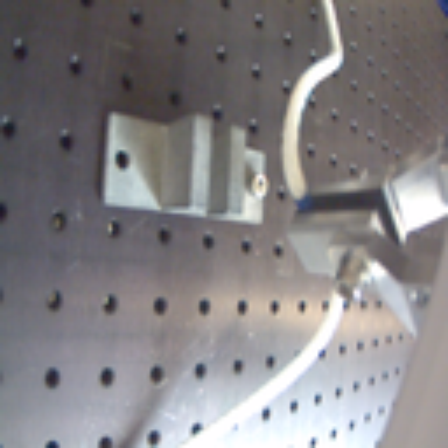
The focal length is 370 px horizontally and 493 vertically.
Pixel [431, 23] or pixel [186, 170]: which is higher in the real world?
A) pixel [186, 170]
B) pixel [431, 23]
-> A
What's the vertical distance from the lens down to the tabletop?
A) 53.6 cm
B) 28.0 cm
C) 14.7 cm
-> C
